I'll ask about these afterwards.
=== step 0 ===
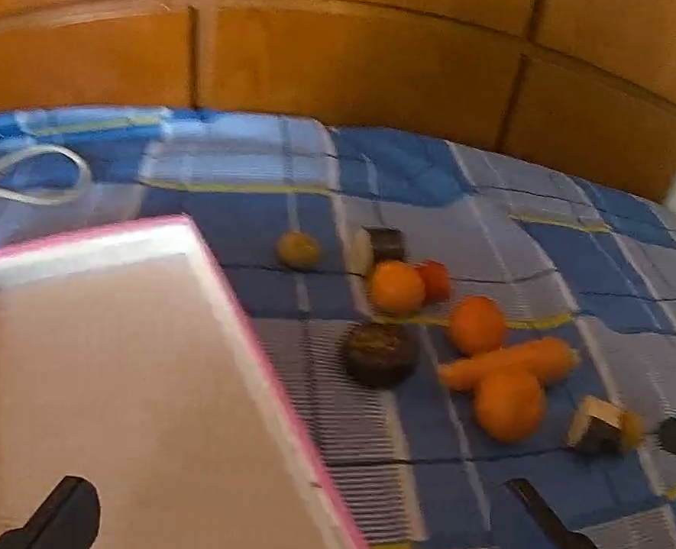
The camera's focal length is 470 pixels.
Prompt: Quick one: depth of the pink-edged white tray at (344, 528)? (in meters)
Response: around 0.160 meters

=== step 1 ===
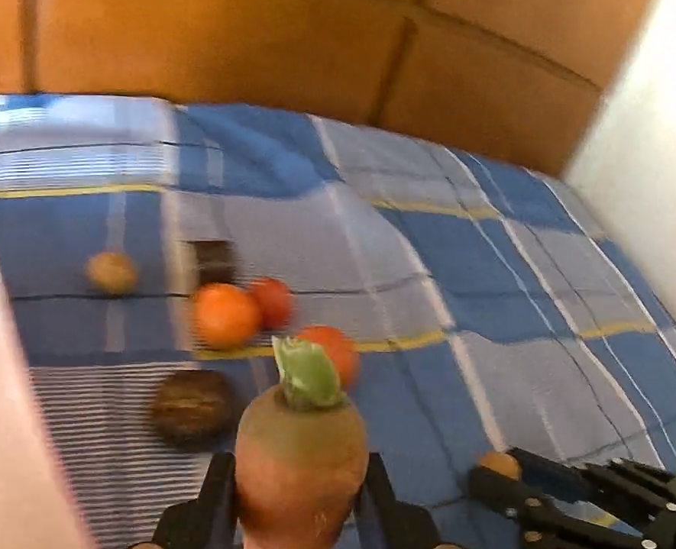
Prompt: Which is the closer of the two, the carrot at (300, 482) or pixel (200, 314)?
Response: the carrot at (300, 482)

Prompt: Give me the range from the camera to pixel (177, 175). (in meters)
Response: around 0.352 meters

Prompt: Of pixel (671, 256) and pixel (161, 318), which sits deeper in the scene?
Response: pixel (671, 256)

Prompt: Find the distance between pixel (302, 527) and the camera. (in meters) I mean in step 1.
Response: around 0.095 meters

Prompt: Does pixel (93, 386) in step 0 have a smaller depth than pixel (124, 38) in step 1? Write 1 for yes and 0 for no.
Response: 1

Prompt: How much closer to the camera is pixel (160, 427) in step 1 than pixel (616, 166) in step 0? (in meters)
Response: 0.447 meters

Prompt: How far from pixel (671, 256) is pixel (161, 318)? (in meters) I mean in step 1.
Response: around 0.654 meters

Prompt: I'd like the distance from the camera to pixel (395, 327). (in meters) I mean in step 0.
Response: around 0.271 meters

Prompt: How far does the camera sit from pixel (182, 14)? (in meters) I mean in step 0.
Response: around 0.431 meters

